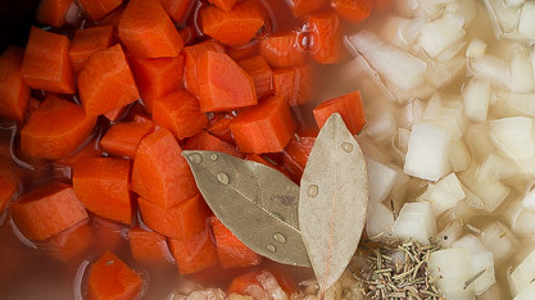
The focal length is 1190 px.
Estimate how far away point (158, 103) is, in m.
0.330
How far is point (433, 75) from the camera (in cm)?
34.4
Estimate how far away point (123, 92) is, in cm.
32.9
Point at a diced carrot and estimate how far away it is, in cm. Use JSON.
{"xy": [110, 290], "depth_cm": 33.1}
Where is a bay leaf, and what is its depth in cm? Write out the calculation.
Pixel: (334, 201)
Edges: (321, 296), (336, 113)
Apparent size = sqrt((336 - 321)^2 + (296 - 113)^2) = 184 px
Real size: about 5.0 cm
Distance from the camera = focal length * real size / apparent size = 1190 * 5.0 / 184 = 32.3 cm
